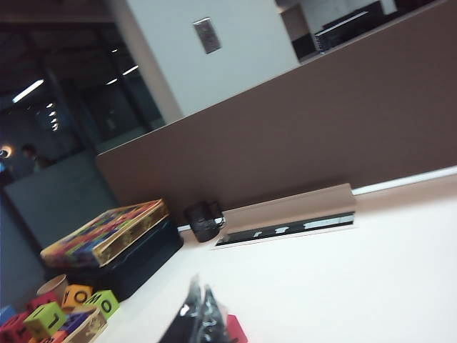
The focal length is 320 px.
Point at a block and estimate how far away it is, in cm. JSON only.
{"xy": [103, 299], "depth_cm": 76.6}
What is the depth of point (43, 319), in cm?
67.5
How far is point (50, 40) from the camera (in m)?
3.548
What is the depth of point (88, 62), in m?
3.827
